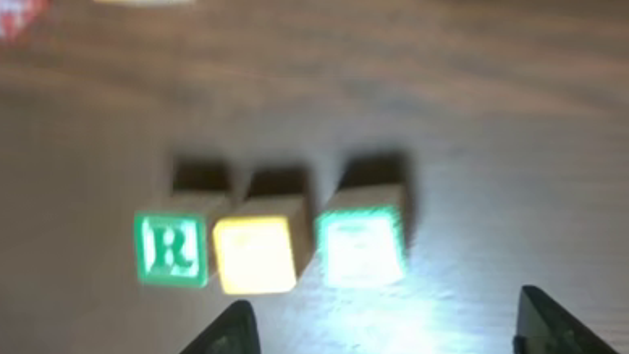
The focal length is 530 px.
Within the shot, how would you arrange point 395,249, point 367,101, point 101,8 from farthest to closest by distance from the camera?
point 101,8
point 367,101
point 395,249

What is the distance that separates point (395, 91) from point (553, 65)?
0.206ft

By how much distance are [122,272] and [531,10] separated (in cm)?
21.8

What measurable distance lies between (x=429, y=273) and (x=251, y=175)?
0.09 metres

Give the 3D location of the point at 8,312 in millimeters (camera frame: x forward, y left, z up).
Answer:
(287, 153, -68)

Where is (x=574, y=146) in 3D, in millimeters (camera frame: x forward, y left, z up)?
(197, -103, 12)

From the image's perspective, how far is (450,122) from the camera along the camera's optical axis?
0.21 metres

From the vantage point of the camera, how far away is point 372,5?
0.20 metres

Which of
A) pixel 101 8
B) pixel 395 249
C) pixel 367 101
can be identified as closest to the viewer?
pixel 395 249

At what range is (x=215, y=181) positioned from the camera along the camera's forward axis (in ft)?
0.79

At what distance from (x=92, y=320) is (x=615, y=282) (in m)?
0.24

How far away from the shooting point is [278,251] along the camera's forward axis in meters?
0.21

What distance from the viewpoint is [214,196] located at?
0.785 feet

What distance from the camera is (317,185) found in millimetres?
229

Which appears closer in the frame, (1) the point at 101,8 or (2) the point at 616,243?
(2) the point at 616,243

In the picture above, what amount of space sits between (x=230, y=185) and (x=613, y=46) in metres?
0.17

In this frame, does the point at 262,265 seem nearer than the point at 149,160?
Yes

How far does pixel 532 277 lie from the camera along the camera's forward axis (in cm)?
21.4

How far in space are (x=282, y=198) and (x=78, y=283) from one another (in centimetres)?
11.5

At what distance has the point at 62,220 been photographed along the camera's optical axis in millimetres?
266

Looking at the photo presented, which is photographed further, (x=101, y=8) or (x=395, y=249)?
(x=101, y=8)

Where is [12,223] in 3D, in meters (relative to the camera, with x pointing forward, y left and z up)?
(0.273, 0.146, -0.022)

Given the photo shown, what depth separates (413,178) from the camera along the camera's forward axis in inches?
8.55
